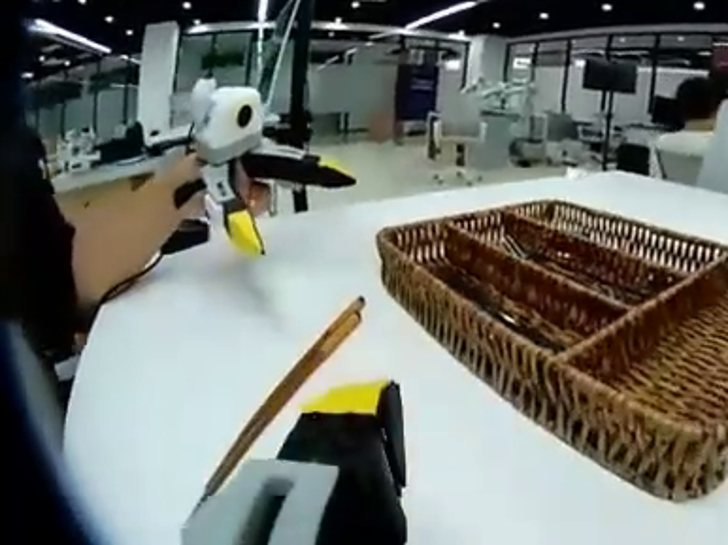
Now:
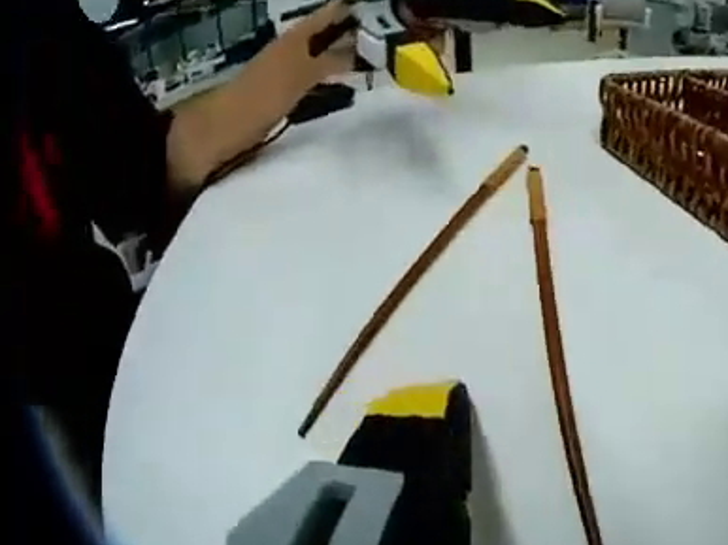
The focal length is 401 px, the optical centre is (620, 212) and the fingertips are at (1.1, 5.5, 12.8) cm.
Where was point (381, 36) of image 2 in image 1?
[219, 202]
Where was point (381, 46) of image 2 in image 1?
[219, 210]
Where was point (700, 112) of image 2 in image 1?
[457, 253]
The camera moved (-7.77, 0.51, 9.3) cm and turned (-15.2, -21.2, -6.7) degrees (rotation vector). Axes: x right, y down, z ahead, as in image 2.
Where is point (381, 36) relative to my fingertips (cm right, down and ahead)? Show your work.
In image 1: (219, 202)
Lens distortion: too large to triangulate
Depth by eye ≈ 21.3 cm
Right of the camera ≈ -15.8 cm
Down from the camera ≈ -11.7 cm
Offset = (right, down, depth) - fingertips = (-15.8, -11.7, 21.3) - (1.1, 5.5, 12.8) = (-16.9, -17.2, 8.5) cm
Would the fingertips close on that exact spot? no
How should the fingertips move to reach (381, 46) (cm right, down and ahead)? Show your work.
In image 1: (219, 210)
Lens distortion: too large to triangulate
Depth by eye ≈ 21.1 cm
Right of the camera ≈ -15.5 cm
Down from the camera ≈ -10.8 cm
Offset = (right, down, depth) - fingertips = (-15.5, -10.8, 21.1) - (1.1, 5.5, 12.8) = (-16.6, -16.3, 8.3) cm
Would the fingertips close on that exact spot? no
